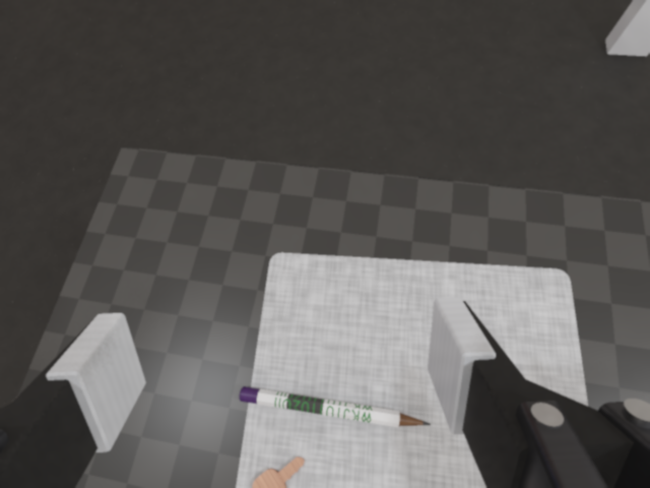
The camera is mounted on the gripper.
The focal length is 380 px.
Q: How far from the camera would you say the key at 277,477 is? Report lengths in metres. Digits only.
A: 0.271
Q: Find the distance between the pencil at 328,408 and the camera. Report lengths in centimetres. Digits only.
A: 27.9
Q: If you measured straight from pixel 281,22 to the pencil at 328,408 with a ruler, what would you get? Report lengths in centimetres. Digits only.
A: 169.7
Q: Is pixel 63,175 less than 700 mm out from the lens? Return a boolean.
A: False
